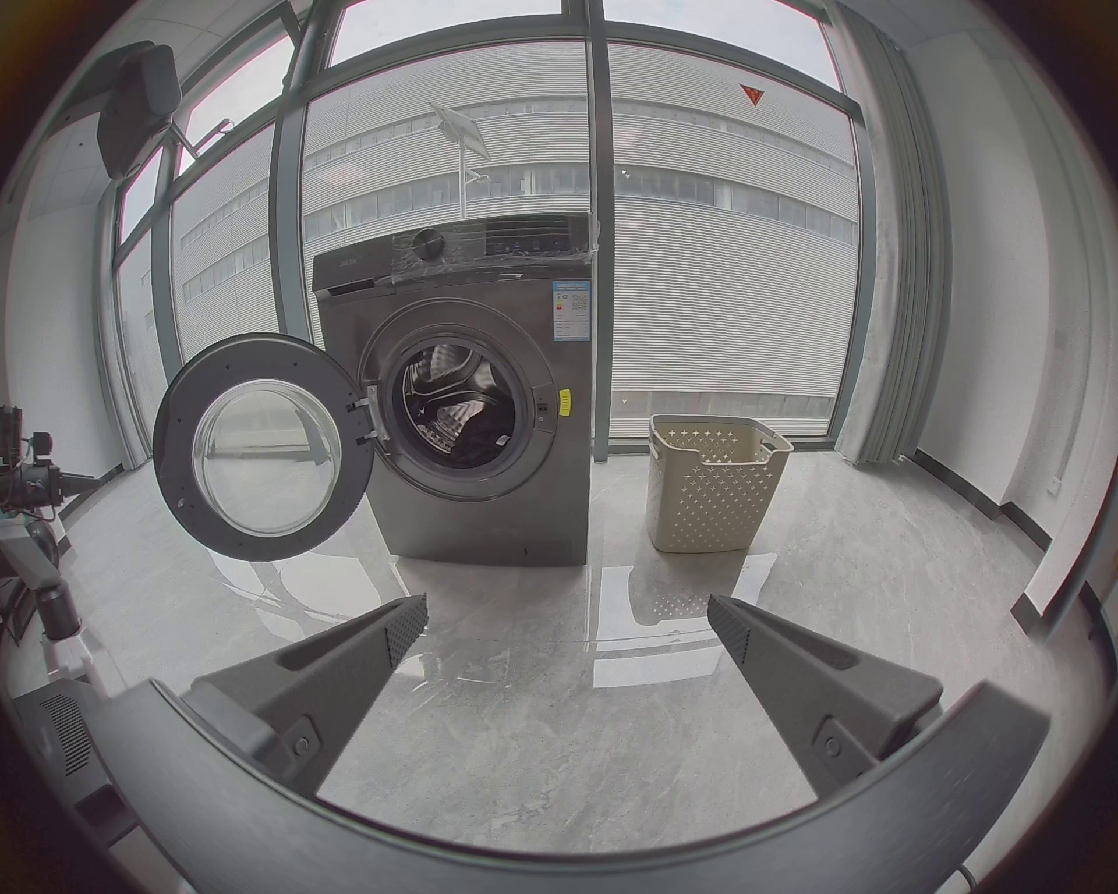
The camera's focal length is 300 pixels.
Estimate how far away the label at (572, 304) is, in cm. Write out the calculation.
True size ~ 11.0 cm
Edges: (572, 280), (572, 341)
Size in the image = 341 - 280 = 61 px
Distance from the camera = focal length * true size / size in the image = 300 * 11.0 / 61 = 54.1 cm
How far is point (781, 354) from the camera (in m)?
1.266
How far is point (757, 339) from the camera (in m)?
1.234
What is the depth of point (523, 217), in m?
0.448
